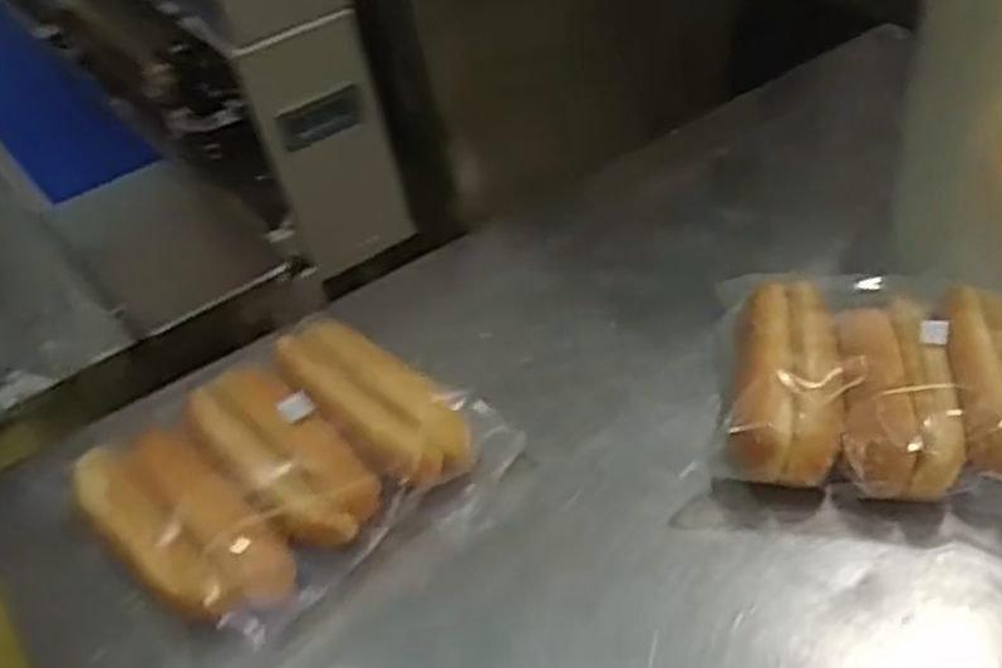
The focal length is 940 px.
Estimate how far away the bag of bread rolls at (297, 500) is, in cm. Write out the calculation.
Opposite edges: (164, 605), (467, 392)
Physical size: about 25.7 cm
Apparent size = sqrt((467 - 164)^2 + (605 - 392)^2) = 370 px
Distance from the camera = focal length * physical size / apparent size = 940 * 25.7 / 370 = 65.3 cm
